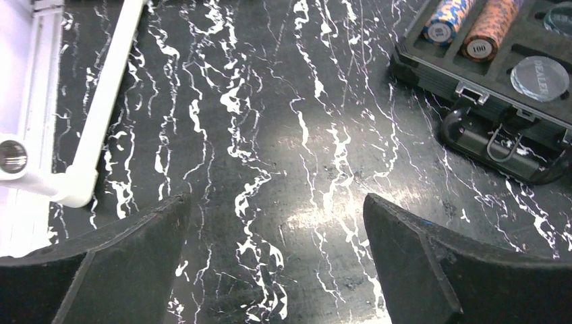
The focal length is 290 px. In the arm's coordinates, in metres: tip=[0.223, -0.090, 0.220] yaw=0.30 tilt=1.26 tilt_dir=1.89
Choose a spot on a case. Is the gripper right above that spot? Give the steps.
Case: at (509, 129)
Spot straight below the gripper: (287, 245)
Error right in the picture: about 0.260 m
Error up in the picture: about 0.123 m
Picture right, in the arm's axes = (cos(yaw), sin(yaw)) = (cos(0.30), sin(0.30)) = (0.955, 0.296)
Picture up, in the arm's axes = (-sin(yaw), cos(yaw)) = (-0.296, 0.955)
Move = error right * picture right + error up * picture up = 0.260 * (0.955, 0.296) + 0.123 * (-0.296, 0.955) = (0.212, 0.194) m
New position = tip + move = (0.223, -0.090) + (0.212, 0.194) = (0.435, 0.104) m
Length of the move = sqrt(0.212^2 + 0.194^2) = 0.287 m
Lined up (within 0.02 m)? 0.287 >= 0.02, so no
